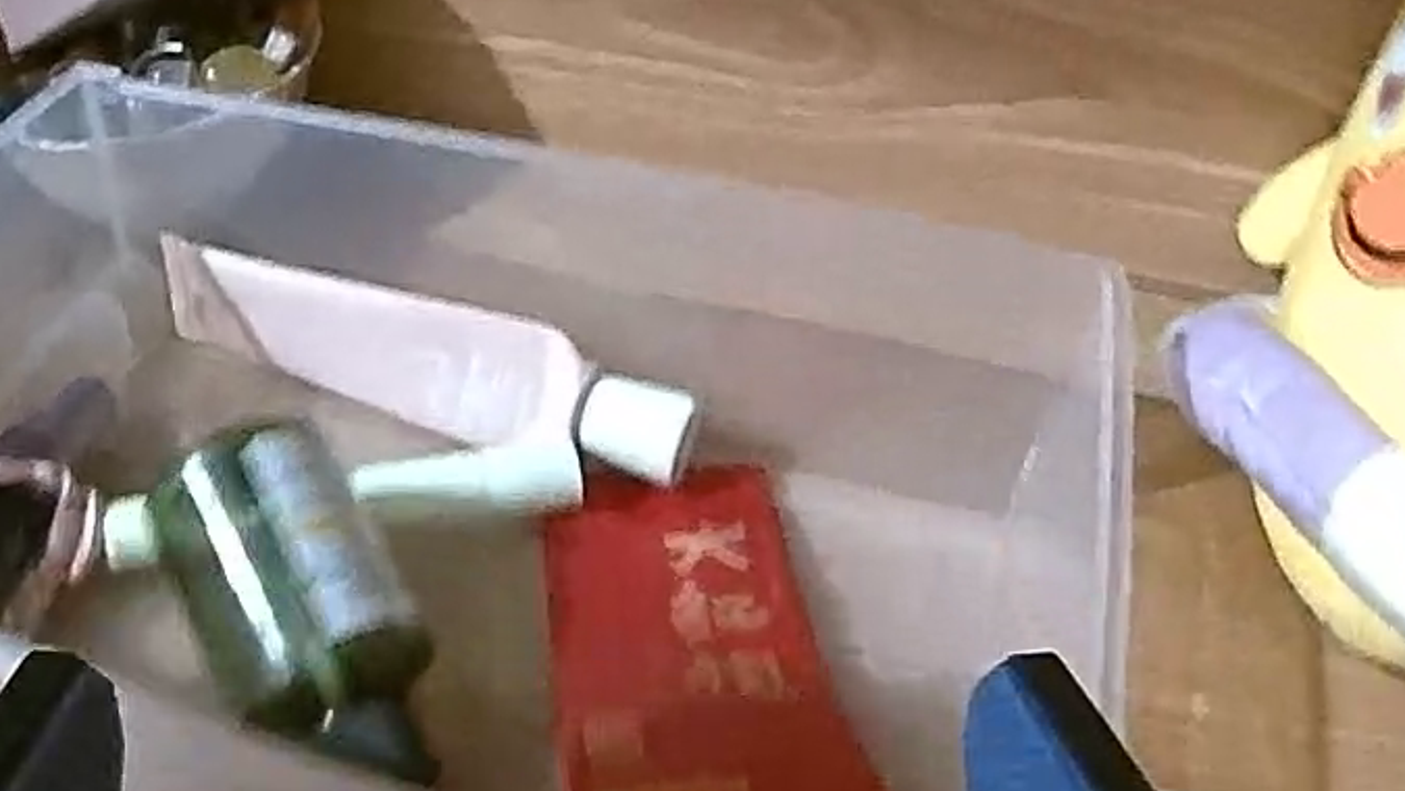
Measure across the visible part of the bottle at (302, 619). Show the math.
Real span ≈ 3.9 cm
Edges: (208, 666), (397, 572)
Apparent span = √((397 − 208)² + (666 − 572)²) = 211 px
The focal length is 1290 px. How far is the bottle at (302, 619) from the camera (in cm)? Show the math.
Distance = focal length × real span / apparent span = 1290 × 3.9 / 211 = 23.8 cm
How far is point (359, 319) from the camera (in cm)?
31.2
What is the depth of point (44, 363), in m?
0.310
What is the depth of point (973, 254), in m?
0.255
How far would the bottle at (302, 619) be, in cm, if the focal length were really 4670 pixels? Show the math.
Distance = focal length × real span / apparent span = 4670 × 3.9 / 211 = 86.3 cm
